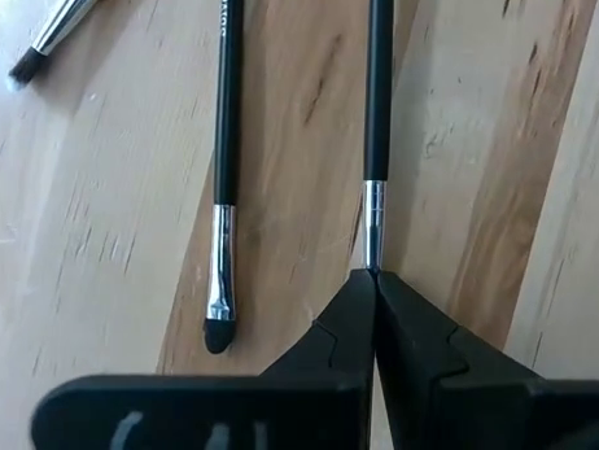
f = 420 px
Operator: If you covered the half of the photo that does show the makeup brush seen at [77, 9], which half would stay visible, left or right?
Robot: right
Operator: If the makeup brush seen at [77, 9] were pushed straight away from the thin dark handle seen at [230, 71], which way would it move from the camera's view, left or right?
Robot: left
